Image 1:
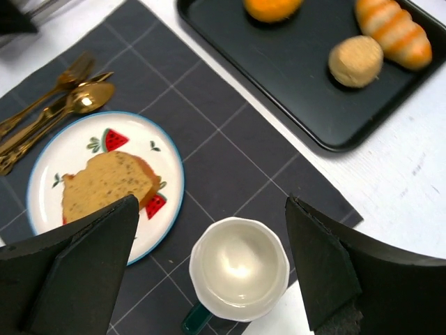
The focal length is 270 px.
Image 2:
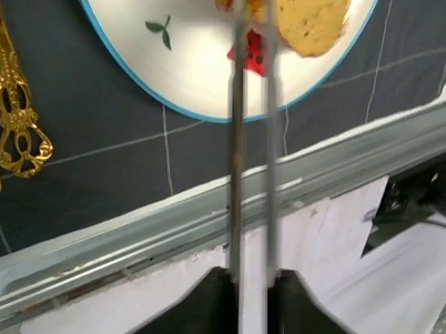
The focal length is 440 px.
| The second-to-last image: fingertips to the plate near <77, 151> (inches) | 11.8 |
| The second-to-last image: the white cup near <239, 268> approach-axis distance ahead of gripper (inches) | 0.4 |
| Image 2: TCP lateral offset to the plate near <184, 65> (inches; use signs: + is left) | 1.7 |
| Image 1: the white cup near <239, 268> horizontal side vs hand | right |
